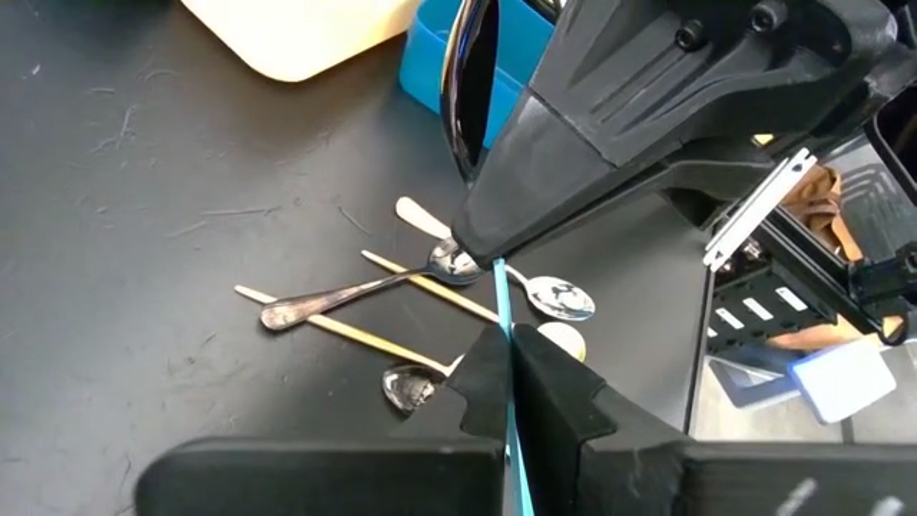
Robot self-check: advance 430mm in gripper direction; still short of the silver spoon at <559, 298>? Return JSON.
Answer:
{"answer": false}
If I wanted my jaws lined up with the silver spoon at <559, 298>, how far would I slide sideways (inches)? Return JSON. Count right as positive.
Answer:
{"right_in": 2.5}
